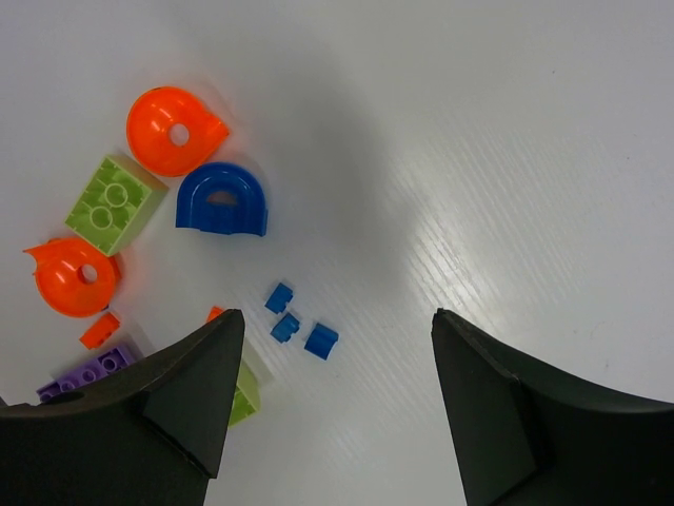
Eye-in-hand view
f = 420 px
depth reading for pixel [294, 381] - 26.4 centimeters
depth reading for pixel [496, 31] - 22.3 centimeters
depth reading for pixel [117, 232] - 23.0 centimeters
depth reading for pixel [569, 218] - 23.9 centimeters
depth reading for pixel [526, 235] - 24.1 centimeters
